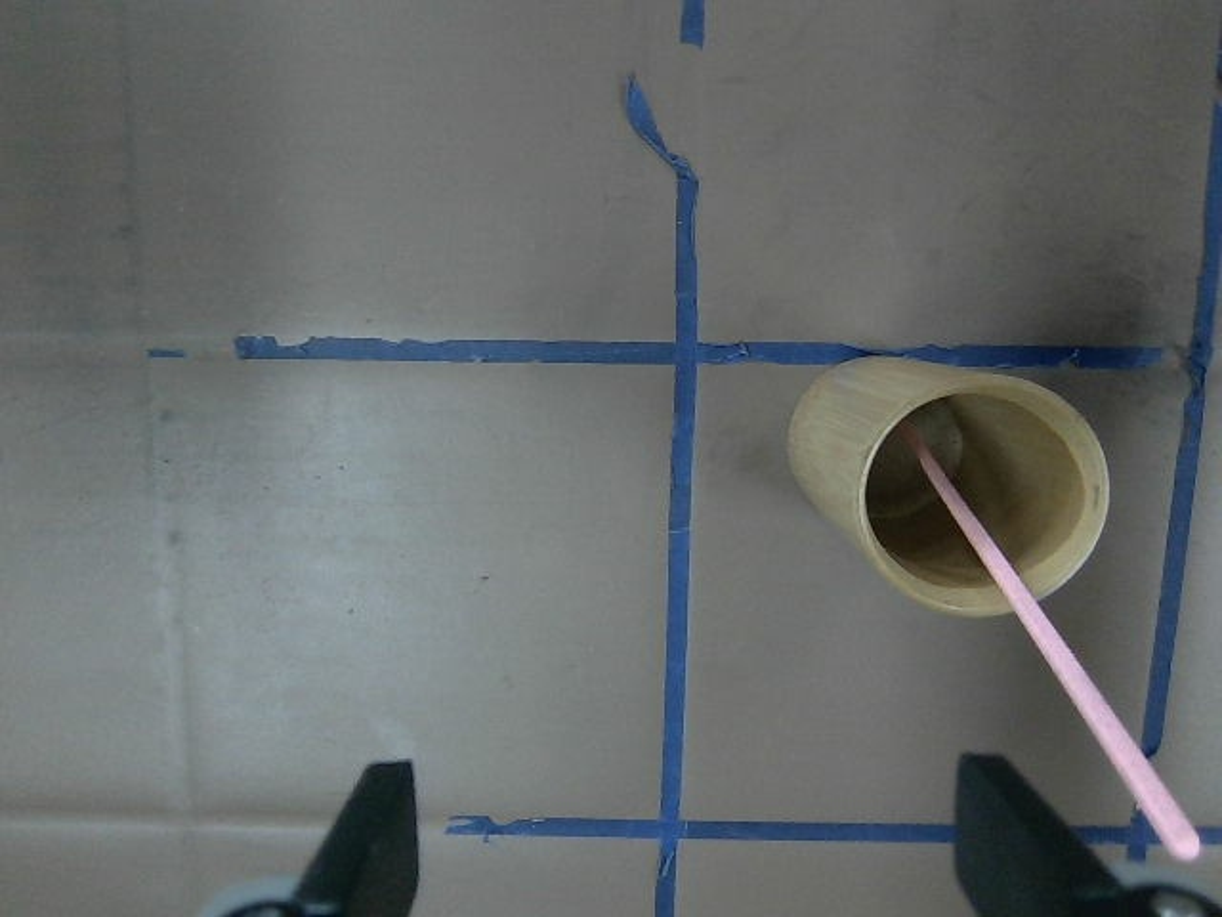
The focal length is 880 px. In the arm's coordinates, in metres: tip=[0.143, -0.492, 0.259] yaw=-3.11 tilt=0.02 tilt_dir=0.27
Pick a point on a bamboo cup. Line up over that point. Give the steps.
Bamboo cup: at (1020, 453)
Going straight down, the gripper lands at: (651, 526)
Gap right in the picture ≈ 0.143 m
Gap up in the picture ≈ 0.040 m
Picture right, in the arm's axes = (cos(yaw), sin(yaw)) = (cos(-3.11), sin(-3.11)) = (-1.000, -0.032)
Picture up, in the arm's axes = (-sin(yaw), cos(yaw)) = (0.032, -1.000)
Move = gap right × picture right + gap up × picture up = 0.143 × (-1.000, -0.032) + 0.040 × (0.032, -1.000) = (-0.142, -0.045) m
Goal = tip + move = (0.143, -0.492) + (-0.142, -0.045) = (0.001, -0.537) m
Distance to move = √((-0.142)² + (-0.045)²) = 0.149 m
Lined up to begin with (within 0.02 m)? 0.149 ≥ 0.02, so no
